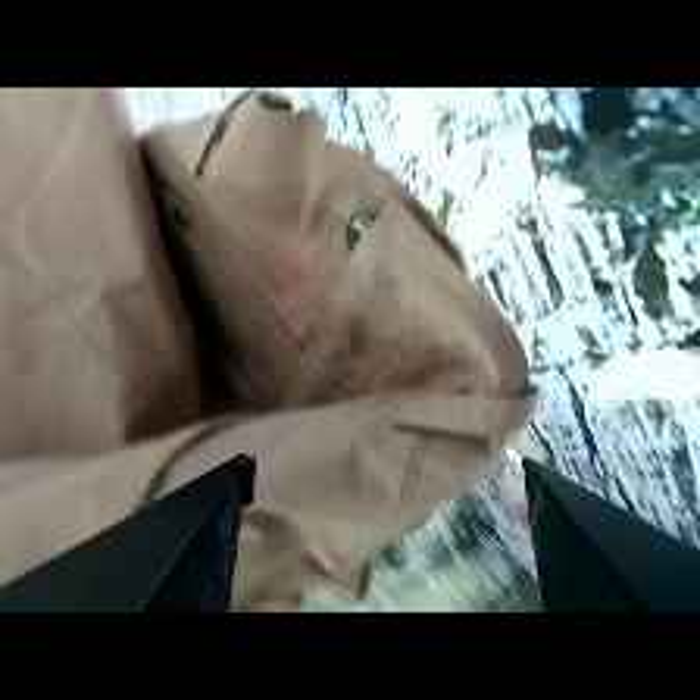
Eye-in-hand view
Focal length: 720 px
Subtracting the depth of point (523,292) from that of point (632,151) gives -48 millimetres.
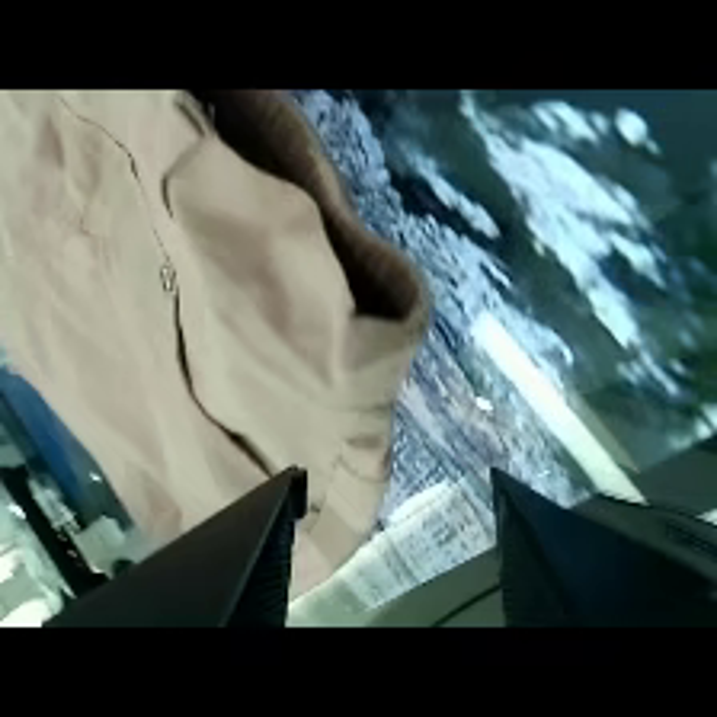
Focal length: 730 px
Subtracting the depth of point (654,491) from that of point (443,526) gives 96 millimetres.
